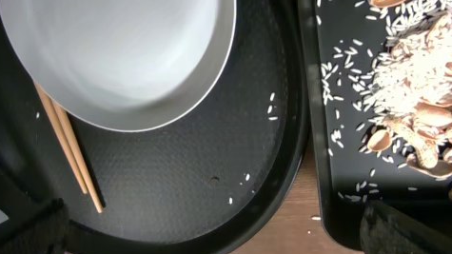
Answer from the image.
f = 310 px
The Euclidean distance from the gripper fingertips to the round tray located at (185,207) is 0.197 meters.
